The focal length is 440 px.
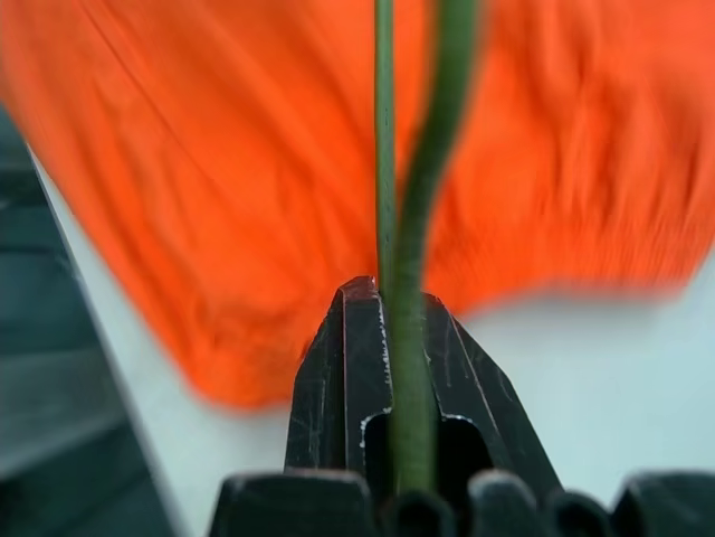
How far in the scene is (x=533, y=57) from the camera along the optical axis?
0.168m

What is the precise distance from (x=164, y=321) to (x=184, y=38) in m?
0.130

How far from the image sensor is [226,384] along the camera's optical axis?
17.0 centimetres

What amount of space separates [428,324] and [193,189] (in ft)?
0.481

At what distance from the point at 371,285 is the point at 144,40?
191 millimetres

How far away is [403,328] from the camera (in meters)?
0.071

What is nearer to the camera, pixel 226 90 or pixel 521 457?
pixel 521 457

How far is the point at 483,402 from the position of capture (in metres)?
0.061

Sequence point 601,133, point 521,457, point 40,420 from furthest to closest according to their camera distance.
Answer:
point 40,420 > point 601,133 > point 521,457

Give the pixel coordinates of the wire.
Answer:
(406, 224)

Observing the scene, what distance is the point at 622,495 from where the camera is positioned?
0.052 m

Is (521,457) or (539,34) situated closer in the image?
(521,457)

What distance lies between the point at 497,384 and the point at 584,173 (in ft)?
0.404

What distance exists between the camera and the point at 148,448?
0.168 metres

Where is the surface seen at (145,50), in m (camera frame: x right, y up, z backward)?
(-0.096, 0.101, -0.203)

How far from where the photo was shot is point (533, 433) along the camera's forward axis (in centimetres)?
5.9

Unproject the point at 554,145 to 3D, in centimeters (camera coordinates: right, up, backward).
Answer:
(7.5, 4.5, -16.3)

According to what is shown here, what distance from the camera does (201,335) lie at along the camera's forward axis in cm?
17.5
